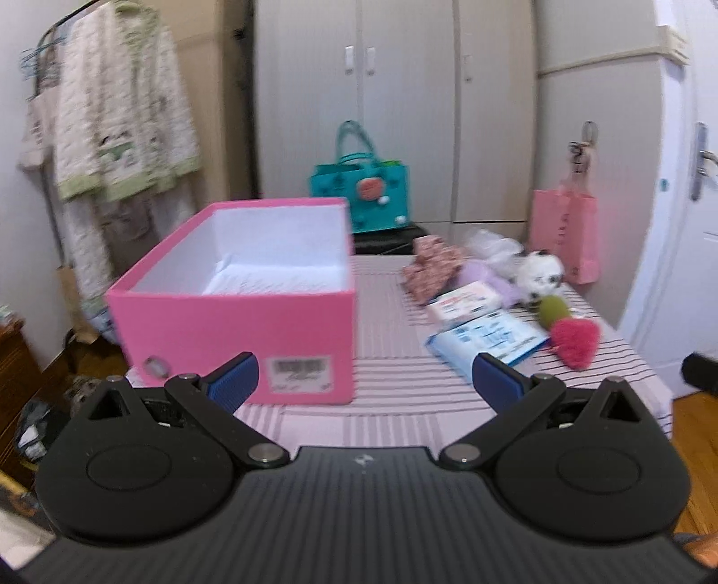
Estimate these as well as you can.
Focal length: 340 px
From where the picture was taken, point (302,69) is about 960 mm away.
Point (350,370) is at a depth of 255 mm.
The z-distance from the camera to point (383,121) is 1071 mm.
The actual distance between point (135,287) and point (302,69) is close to 993 mm.
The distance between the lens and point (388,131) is 1087 mm.
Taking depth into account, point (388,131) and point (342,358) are 1017 mm apart.
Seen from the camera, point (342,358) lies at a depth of 250 mm.
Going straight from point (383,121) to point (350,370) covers 1021 mm.
